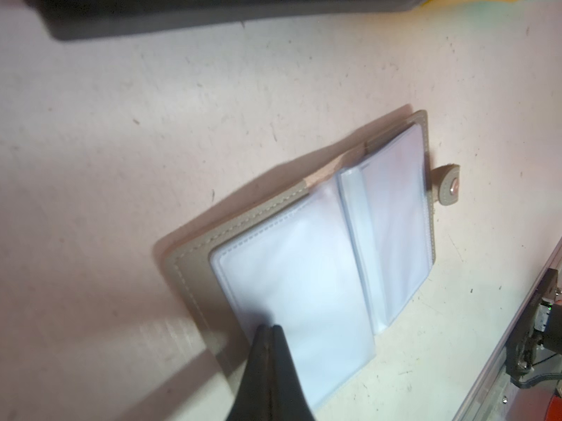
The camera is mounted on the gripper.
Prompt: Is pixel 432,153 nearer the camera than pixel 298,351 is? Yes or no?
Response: No

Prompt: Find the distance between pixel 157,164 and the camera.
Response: 70 mm

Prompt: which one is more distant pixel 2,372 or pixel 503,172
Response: Pixel 503,172

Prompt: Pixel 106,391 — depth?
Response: 72 mm

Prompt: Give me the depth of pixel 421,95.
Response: 149 mm

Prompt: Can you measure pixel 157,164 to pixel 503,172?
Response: 315 mm

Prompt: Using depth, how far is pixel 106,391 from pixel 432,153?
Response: 203 mm

